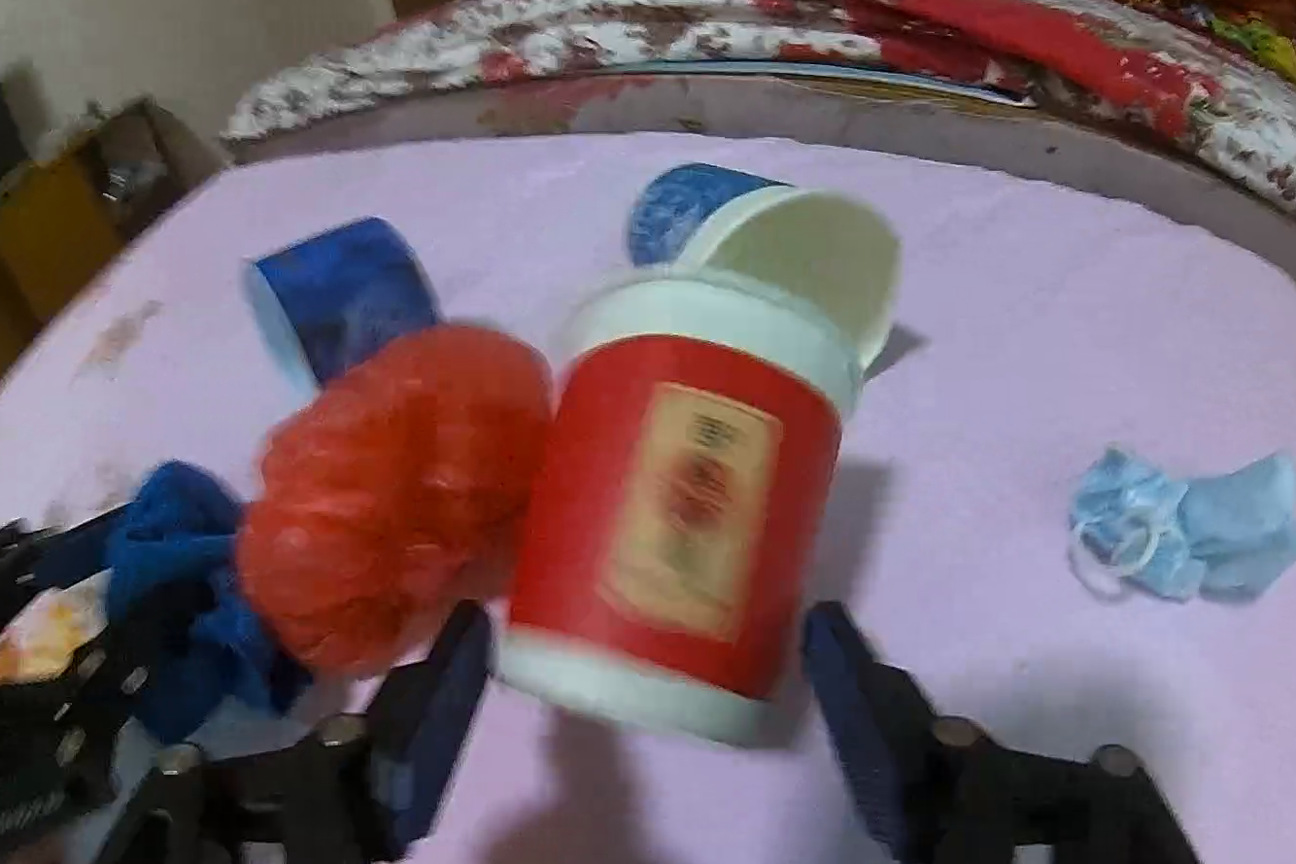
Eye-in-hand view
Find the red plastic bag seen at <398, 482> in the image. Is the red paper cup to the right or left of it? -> right
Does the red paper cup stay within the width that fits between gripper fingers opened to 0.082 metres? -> Yep
